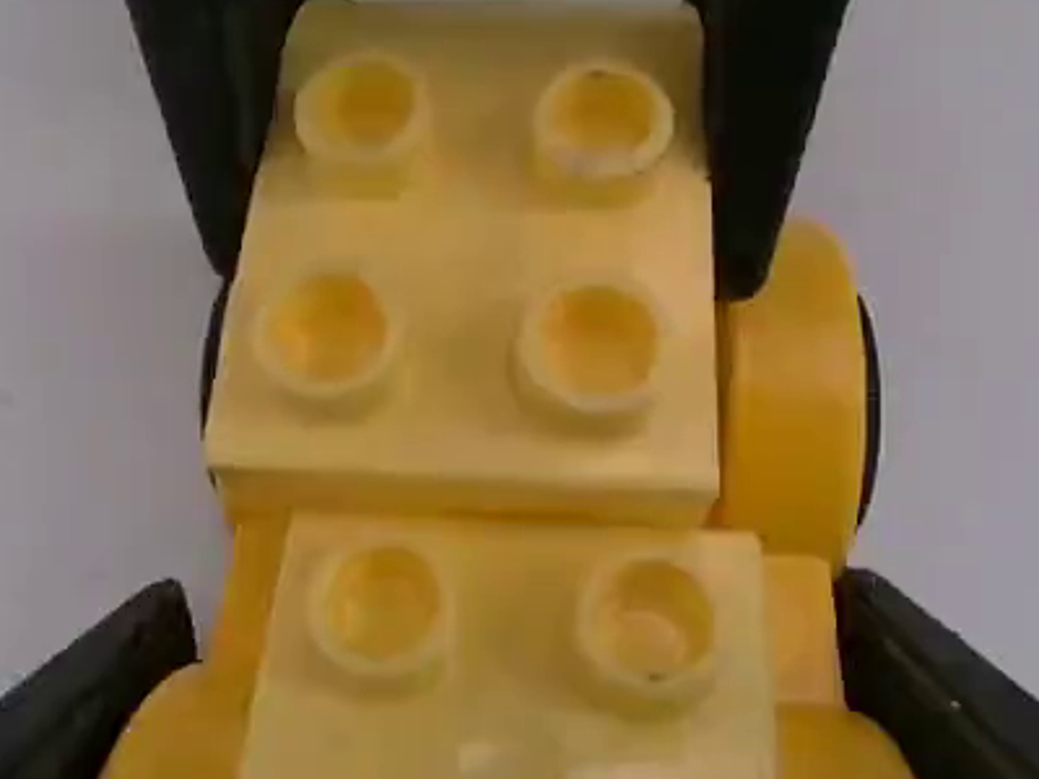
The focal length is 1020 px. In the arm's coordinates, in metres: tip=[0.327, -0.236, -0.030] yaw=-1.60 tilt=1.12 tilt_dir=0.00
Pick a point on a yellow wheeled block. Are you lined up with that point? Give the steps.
Yellow wheeled block: at (468, 325)
Spot straight below the gripper: (510, 632)
Error right in the picture ≈ 0.000 m
Error up in the picture ≈ 0.007 m
Picture right, in the arm's axes = (cos(yaw), sin(yaw)) = (cos(-1.60), sin(-1.60)) = (-0.029, -1.000)
Picture up, in the arm's axes = (-sin(yaw), cos(yaw)) = (1.000, -0.029)
Move = error right × picture right + error up × picture up = 0.000 × (-0.029, -1.000) + 0.007 × (1.000, -0.029) = (0.007, 0.000) m
New position = tip + move = (0.327, -0.236) + (0.007, 0.000) = (0.334, -0.236) m
Length of the move = √(0.007² + 0.000²) = 0.007 m
Lined up (within 0.02 m)? 0.007 < 0.02, so yes
